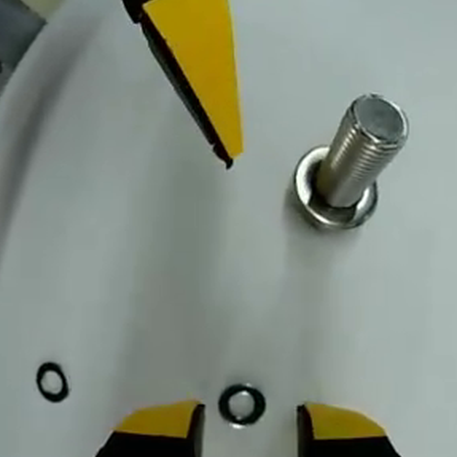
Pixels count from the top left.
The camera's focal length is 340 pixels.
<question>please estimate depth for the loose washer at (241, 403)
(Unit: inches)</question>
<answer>about 5.2 inches</answer>
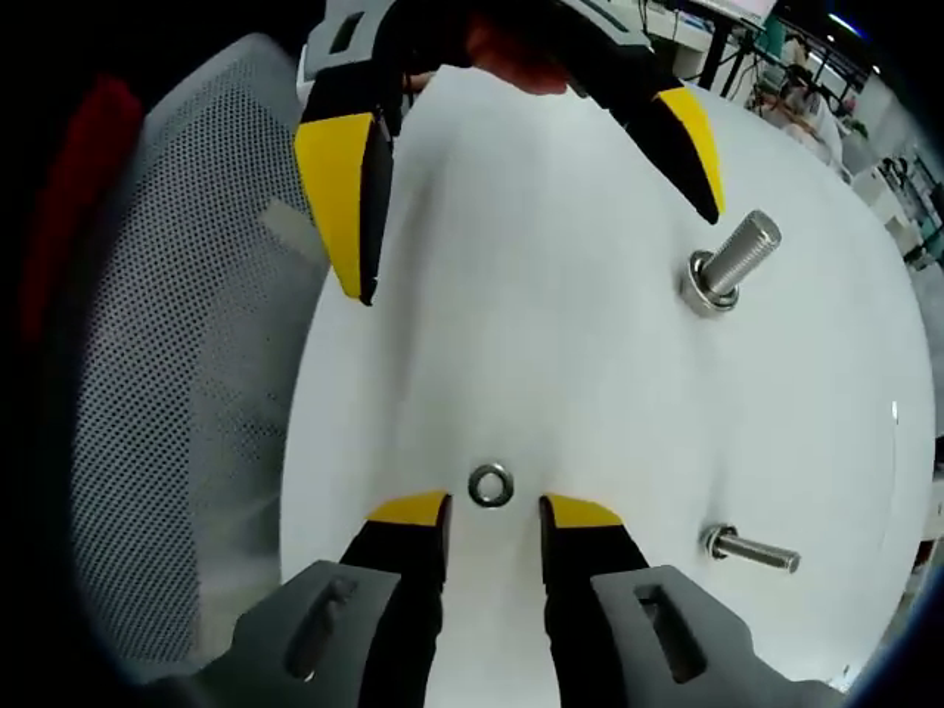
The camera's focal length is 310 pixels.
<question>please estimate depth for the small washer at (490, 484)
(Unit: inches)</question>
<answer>about 5.0 inches</answer>
